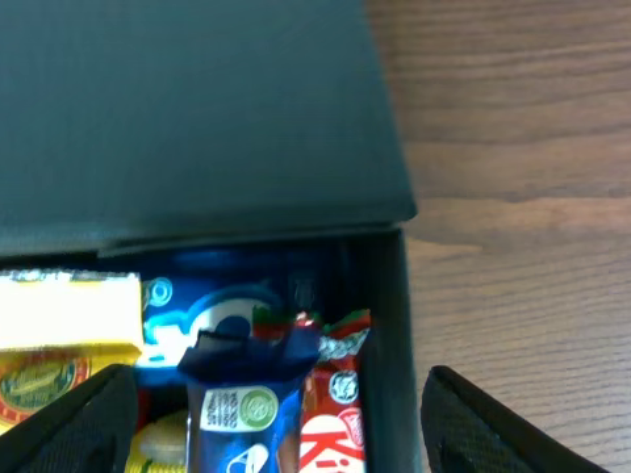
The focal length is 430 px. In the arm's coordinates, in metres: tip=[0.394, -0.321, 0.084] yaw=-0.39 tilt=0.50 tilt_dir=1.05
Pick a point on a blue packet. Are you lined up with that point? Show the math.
Blue packet: at (243, 372)
Where the gripper would land: (263, 352)
Gap right in the image ≈ -0.006 m
Gap up in the image ≈ -0.005 m
Image right, in the arm's axes = (cos(yaw), sin(yaw)) = (cos(-0.39), sin(-0.39)) = (0.925, -0.380)
Image up, in the arm's axes = (-sin(yaw), cos(yaw)) = (0.380, 0.925)
Move = gap right × image right + gap up × image up = -0.006 × (0.925, -0.380) + (-0.005) × (0.380, 0.925) = (-0.007, -0.002) m
New position = tip + move = (0.394, -0.321) + (-0.007, -0.002) = (0.387, -0.323) m
Distance to move = √((-0.007)² + (-0.002)²) = 0.007 m
Lined up (within 0.02 m)? 0.007 < 0.02, so yes
